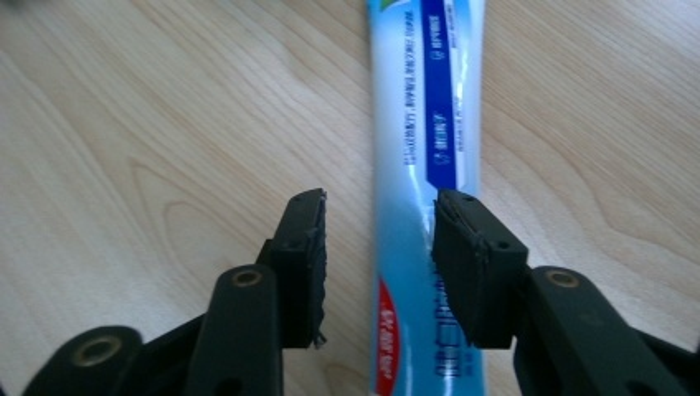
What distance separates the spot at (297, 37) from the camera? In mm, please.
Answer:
182 millimeters.
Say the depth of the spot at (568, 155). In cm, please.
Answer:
15 centimeters.
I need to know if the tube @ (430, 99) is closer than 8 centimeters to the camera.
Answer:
Nope.
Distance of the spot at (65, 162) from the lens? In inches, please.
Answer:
7 inches.
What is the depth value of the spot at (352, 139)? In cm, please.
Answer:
17 centimeters.
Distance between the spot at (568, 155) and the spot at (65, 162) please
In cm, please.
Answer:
24 centimeters.
